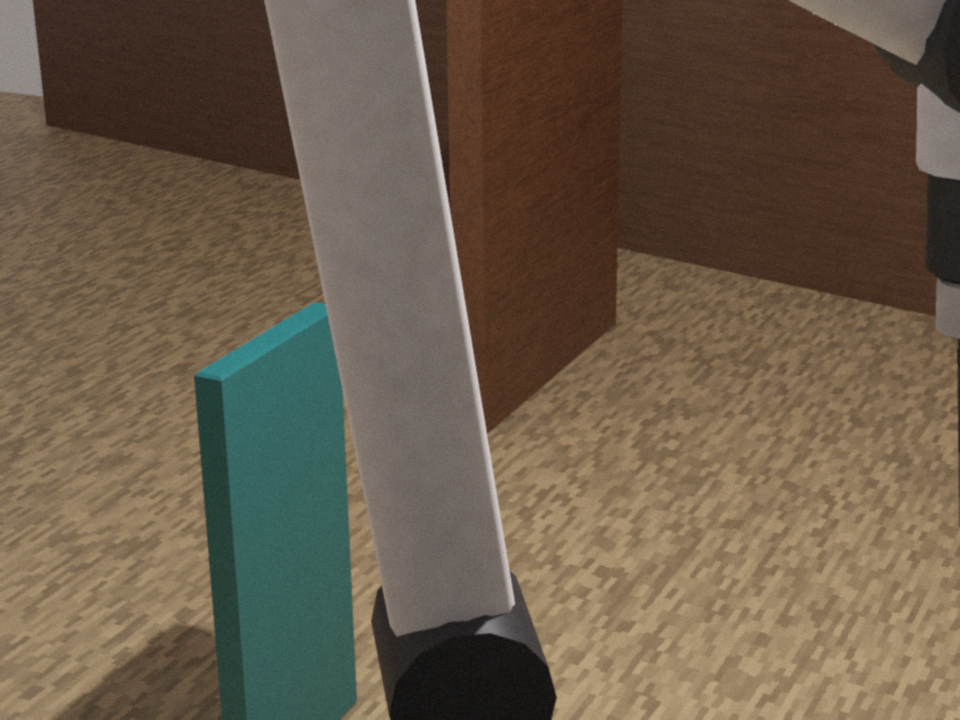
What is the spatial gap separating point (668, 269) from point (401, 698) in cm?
386.6

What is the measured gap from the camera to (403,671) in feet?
2.840

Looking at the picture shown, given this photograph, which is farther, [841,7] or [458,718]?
[458,718]

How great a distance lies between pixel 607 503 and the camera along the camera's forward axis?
11.127 ft

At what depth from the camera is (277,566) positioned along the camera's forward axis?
2.458 meters

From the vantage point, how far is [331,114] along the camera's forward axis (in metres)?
0.769

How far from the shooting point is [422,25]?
501.6cm

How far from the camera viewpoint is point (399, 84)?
77.1 centimetres

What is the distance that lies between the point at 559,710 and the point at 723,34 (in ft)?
7.409

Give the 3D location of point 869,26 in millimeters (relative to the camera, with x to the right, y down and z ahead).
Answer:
(184, -157, 810)

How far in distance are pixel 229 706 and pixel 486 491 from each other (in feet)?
5.536

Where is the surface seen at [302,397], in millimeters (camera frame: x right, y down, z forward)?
(-253, 53, 2444)

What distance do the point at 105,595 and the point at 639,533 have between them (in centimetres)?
100.0

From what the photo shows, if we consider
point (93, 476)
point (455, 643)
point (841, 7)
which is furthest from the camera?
point (93, 476)

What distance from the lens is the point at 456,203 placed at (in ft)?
11.536

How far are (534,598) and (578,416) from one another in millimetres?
795

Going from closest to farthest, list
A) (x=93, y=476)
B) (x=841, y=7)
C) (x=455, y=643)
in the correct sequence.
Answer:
(x=841, y=7)
(x=455, y=643)
(x=93, y=476)

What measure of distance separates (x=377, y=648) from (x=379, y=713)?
1.848 metres

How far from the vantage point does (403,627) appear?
2.911 feet

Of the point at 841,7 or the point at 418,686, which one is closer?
the point at 841,7

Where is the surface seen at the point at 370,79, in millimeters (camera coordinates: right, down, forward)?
(-49, -125, 763)

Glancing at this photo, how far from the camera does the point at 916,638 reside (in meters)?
2.916

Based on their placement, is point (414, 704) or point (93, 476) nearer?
point (414, 704)
